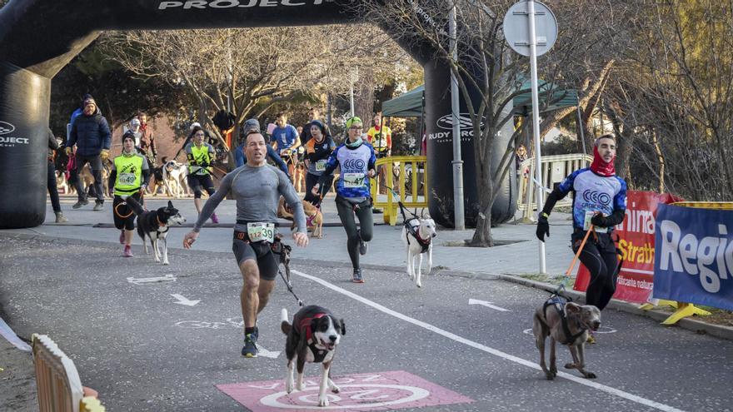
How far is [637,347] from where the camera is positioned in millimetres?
8453

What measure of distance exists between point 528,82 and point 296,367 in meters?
12.9

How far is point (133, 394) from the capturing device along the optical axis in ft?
22.7

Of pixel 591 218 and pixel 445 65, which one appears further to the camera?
pixel 445 65

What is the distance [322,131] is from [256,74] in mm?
19039

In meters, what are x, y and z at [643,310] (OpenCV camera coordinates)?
(2.82, 1.06, 9.99)

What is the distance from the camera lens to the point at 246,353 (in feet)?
26.5

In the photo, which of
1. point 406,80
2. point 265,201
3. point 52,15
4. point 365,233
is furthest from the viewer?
point 406,80

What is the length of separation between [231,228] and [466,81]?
17.8 feet

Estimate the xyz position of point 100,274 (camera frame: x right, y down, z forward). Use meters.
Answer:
(-3.59, 0.92, 13.20)

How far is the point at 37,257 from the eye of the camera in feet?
48.6

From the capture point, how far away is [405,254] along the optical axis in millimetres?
15062

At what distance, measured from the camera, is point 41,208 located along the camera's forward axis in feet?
60.5

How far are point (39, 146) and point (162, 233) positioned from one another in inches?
204

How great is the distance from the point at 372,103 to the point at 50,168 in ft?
75.2

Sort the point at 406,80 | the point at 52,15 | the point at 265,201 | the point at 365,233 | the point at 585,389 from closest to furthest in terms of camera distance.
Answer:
the point at 585,389 < the point at 265,201 < the point at 365,233 < the point at 52,15 < the point at 406,80

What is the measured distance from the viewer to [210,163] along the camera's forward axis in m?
18.7

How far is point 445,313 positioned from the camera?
1020 cm

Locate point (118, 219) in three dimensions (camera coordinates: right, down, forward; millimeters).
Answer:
(-3805, 205, 15047)

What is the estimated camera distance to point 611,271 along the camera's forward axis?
870cm

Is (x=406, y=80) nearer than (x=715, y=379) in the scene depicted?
No

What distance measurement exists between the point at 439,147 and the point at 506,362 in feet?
35.8

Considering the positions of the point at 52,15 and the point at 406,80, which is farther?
the point at 406,80
